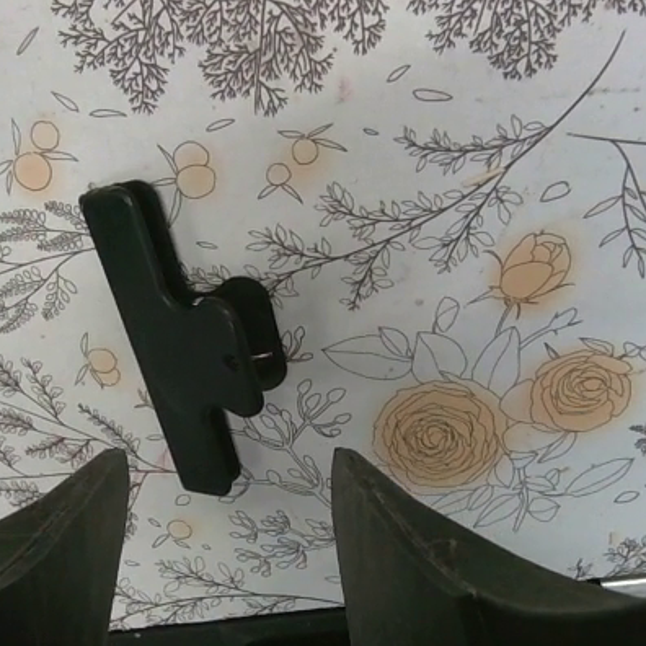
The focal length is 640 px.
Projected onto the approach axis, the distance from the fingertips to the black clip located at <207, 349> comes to 39 mm.
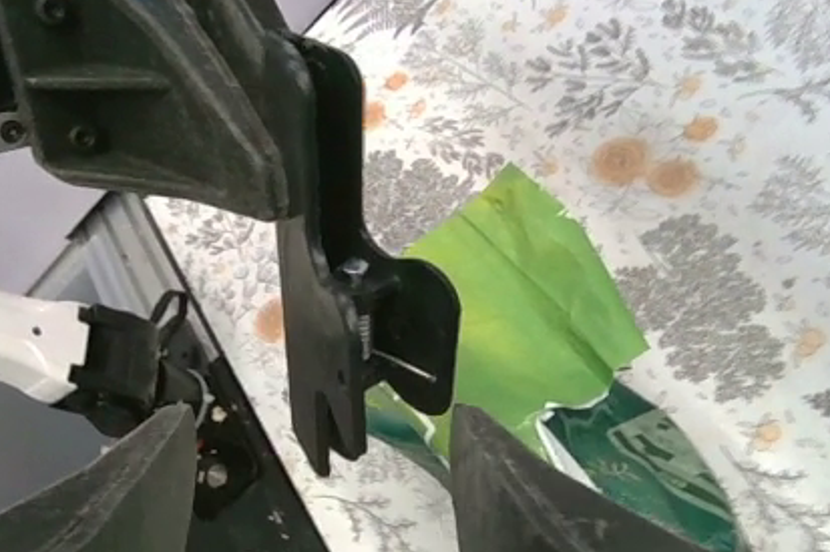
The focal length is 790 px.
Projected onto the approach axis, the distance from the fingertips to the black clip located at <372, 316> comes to 15 mm.
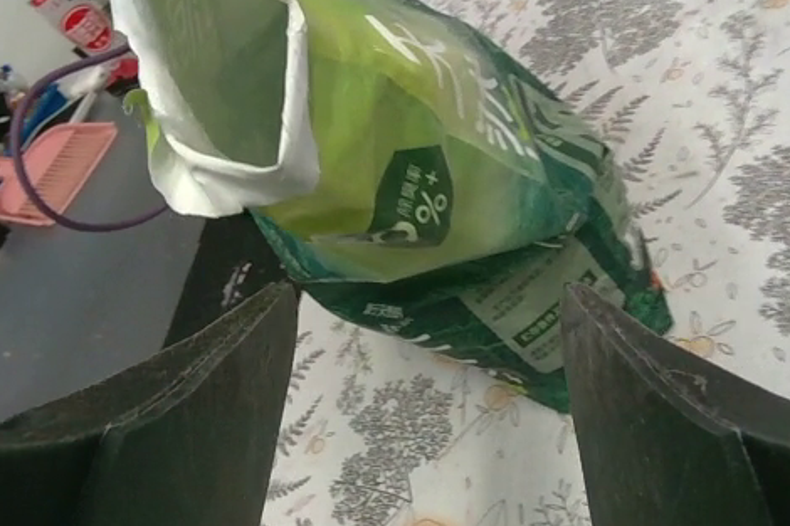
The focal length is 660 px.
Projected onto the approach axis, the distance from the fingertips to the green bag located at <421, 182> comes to 23 mm.
